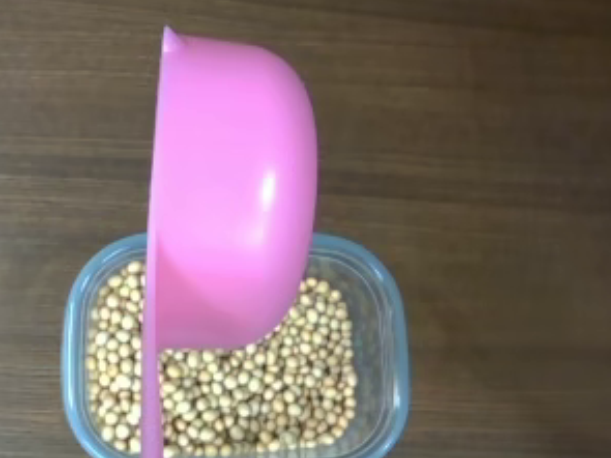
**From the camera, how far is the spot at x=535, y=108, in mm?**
That's 464 mm.

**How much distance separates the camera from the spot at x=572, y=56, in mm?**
The spot at x=572, y=56 sits about 479 mm away.

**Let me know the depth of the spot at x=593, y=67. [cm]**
Somewhere near 48.1 cm.

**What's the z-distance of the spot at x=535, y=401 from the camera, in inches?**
Roughly 16.3 in.

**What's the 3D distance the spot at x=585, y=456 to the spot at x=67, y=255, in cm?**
About 31.6 cm apart.

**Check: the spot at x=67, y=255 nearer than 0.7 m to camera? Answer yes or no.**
yes

